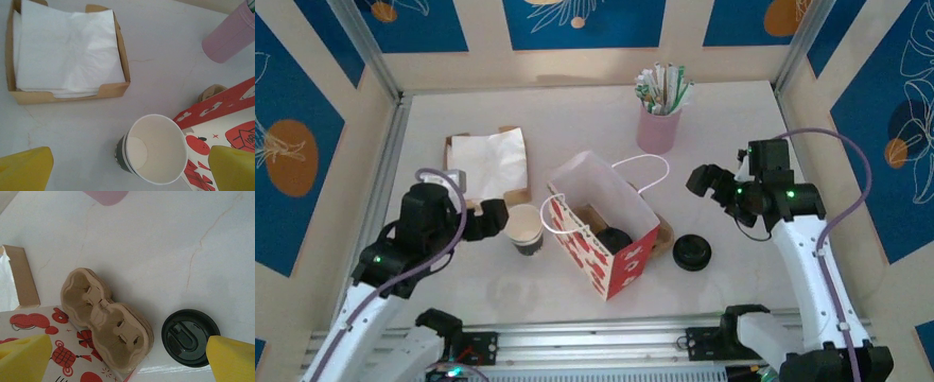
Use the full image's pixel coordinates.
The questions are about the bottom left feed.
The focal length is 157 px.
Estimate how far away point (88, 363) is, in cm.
25.6
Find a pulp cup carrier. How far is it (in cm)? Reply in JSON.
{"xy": [105, 318], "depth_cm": 28.2}
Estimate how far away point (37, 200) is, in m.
0.474
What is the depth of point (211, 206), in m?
0.246
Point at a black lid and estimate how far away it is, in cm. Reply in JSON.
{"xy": [190, 337], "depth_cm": 23.4}
